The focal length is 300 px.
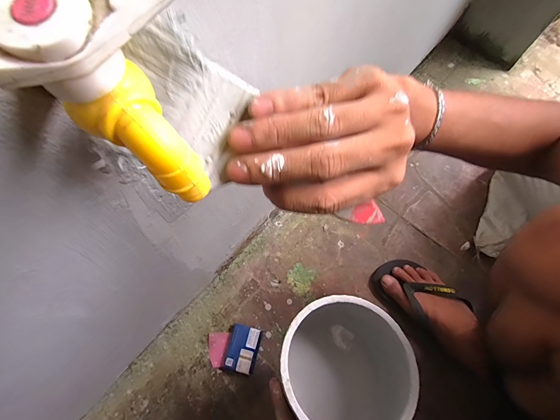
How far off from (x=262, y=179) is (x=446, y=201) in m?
0.62

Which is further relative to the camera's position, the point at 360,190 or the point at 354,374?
the point at 354,374

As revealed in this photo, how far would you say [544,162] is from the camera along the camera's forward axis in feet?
0.98

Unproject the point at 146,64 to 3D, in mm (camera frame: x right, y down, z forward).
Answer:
(-63, -68, 141)

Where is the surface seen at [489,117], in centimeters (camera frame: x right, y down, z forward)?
(17.7, -7.9, 25.5)

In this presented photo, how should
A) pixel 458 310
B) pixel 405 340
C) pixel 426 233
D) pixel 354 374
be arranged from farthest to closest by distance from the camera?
pixel 426 233
pixel 458 310
pixel 354 374
pixel 405 340

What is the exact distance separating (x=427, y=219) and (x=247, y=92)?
0.60m

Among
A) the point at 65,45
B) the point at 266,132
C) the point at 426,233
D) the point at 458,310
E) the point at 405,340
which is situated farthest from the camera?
the point at 426,233

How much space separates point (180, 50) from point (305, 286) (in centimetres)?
51.0

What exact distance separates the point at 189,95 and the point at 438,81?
0.84 meters

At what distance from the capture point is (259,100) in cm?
15.1

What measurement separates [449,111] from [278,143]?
168mm

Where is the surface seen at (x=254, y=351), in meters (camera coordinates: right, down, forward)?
(-0.045, 0.247, 0.526)

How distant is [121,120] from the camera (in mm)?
105

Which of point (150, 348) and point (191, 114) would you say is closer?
point (191, 114)

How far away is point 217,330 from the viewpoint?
1.820ft

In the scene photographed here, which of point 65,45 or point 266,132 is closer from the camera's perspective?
point 65,45

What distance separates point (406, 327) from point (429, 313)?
51mm

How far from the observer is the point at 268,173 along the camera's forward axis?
0.15m

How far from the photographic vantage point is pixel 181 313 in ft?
1.85

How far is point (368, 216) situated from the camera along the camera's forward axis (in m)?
0.19

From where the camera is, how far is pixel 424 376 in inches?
20.30

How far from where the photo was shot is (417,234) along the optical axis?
632 millimetres
